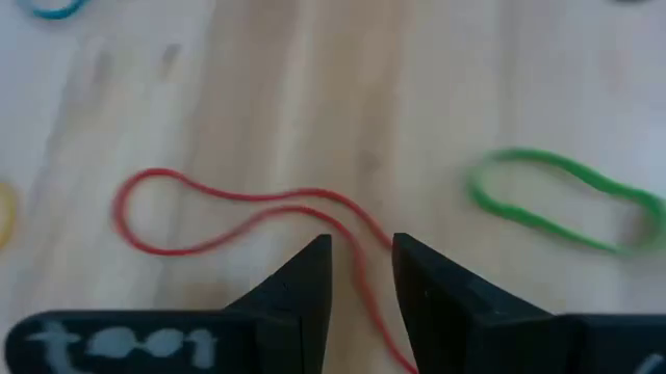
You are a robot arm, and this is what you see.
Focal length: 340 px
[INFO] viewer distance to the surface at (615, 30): 0.15 metres
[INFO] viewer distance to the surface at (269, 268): 0.12 metres
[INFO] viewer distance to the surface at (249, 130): 0.13 metres
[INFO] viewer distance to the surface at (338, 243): 0.13 metres
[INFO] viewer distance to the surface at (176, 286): 0.12 metres
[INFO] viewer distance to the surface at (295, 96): 0.14 metres
